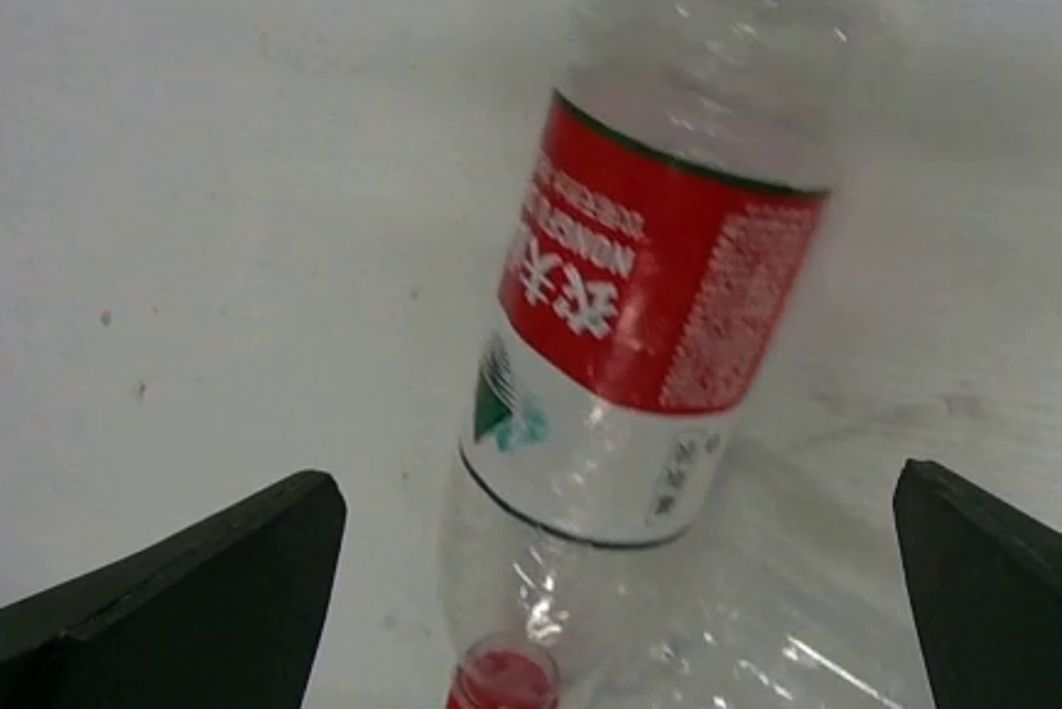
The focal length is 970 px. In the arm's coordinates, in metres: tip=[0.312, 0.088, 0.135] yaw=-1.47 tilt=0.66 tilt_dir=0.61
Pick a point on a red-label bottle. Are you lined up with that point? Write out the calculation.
Red-label bottle: pixel (634, 320)
Spot straight below the gripper: (732, 367)
Offset right in the image ≈ -0.017 m
Offset up in the image ≈ 0.012 m
Image right, in the arm's axes = (cos(yaw), sin(yaw)) = (cos(-1.47), sin(-1.47)) = (0.101, -0.995)
Image up, in the arm's axes = (-sin(yaw), cos(yaw)) = (0.995, 0.101)
Move = offset right · image right + offset up · image up = -0.017 · (0.101, -0.995) + 0.012 · (0.995, 0.101) = (0.010, 0.018) m
Target = tip + move = (0.312, 0.088) + (0.010, 0.018) = (0.322, 0.106) m
Distance to move = √(0.010² + 0.018²) = 0.021 m
Lined up (within 0.02 m)? 0.021 ≥ 0.02, so no
